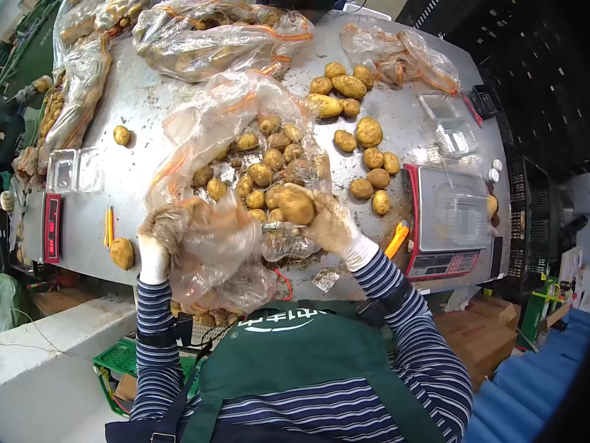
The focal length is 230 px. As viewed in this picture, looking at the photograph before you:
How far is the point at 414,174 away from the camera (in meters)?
0.54

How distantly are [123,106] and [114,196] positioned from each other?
35.6 centimetres

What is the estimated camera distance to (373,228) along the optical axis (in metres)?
0.62

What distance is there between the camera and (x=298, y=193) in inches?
14.26

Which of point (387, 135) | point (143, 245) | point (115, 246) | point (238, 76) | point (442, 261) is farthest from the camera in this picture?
point (387, 135)

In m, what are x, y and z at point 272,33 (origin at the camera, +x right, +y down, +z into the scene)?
(-0.044, -0.529, 0.477)

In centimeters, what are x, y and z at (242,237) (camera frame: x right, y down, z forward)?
(-10.1, 3.0, 43.2)

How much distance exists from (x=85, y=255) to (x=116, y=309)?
83.1cm

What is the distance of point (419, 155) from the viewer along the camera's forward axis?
0.63m

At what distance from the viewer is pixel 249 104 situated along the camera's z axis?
0.54 m

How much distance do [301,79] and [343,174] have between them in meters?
0.34

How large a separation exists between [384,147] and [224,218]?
0.50 metres

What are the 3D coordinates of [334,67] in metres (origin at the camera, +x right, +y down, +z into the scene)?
(0.136, -0.466, 0.571)

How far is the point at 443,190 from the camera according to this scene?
52.4cm

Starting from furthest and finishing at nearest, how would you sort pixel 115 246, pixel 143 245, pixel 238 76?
pixel 115 246 > pixel 238 76 > pixel 143 245

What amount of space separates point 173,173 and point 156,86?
0.42 metres

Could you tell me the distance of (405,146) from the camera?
0.64 meters

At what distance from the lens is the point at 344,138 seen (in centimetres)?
57.8

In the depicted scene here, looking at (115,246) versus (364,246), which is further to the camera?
(115,246)

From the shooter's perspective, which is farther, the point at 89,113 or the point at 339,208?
the point at 89,113

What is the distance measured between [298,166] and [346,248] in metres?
0.27

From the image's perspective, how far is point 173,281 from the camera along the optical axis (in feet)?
1.22

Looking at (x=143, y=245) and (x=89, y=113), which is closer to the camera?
(x=143, y=245)
